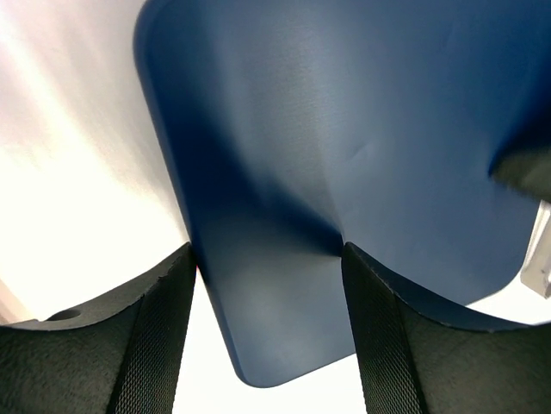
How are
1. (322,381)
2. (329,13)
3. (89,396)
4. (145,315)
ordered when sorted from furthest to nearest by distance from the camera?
(322,381)
(329,13)
(145,315)
(89,396)

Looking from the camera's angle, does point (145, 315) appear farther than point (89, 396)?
Yes

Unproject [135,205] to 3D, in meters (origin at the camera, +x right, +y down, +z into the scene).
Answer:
(-0.071, -0.002, 0.170)

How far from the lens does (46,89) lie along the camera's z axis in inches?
5.37

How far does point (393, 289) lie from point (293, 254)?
0.055 m

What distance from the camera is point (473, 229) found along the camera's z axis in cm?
16.5

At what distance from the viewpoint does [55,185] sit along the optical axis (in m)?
0.153

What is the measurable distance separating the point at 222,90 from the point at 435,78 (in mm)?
76

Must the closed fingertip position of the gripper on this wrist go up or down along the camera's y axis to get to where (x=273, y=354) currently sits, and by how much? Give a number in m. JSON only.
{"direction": "down", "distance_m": 0.053}

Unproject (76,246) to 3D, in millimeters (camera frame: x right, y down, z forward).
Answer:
(-101, 19, 169)

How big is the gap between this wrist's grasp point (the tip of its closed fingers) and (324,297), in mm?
35

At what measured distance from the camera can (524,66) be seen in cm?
13.0

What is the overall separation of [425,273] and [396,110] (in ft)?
0.292

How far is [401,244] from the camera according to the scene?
15.4cm

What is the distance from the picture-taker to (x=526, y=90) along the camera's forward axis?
135mm

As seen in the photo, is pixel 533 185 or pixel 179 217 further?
pixel 179 217

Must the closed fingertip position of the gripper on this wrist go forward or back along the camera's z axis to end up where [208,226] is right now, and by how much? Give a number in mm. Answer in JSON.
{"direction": "back", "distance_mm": 23}

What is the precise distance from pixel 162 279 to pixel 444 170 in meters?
0.119

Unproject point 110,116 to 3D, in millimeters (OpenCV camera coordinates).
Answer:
(-73, -41, 149)

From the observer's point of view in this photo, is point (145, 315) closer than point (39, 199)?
Yes

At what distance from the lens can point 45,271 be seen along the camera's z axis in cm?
16.9

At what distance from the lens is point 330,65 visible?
10.9cm

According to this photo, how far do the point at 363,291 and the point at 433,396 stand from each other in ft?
0.147

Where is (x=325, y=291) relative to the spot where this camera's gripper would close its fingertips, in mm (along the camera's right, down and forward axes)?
(26, 19, 5)

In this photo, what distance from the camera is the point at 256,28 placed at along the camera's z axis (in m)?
0.100

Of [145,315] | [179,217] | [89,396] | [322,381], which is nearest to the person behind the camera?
[89,396]

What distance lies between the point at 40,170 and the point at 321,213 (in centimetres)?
12.5
